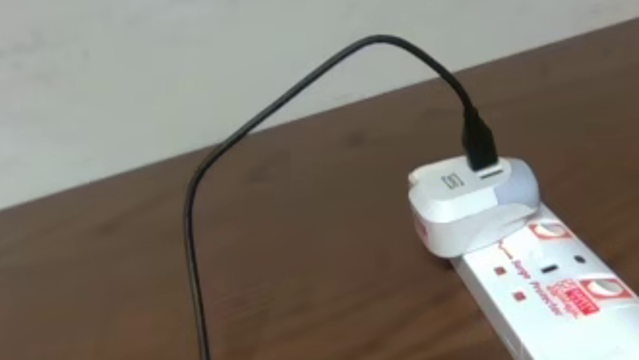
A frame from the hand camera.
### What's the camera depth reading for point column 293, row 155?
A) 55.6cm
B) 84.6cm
A)

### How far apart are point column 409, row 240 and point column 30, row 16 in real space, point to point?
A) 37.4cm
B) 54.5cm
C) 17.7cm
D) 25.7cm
A)

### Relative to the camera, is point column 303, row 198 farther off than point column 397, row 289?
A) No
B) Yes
B)

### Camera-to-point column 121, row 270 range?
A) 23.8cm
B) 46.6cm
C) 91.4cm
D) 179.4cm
B)

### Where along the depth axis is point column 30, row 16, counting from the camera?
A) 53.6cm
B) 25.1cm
A)

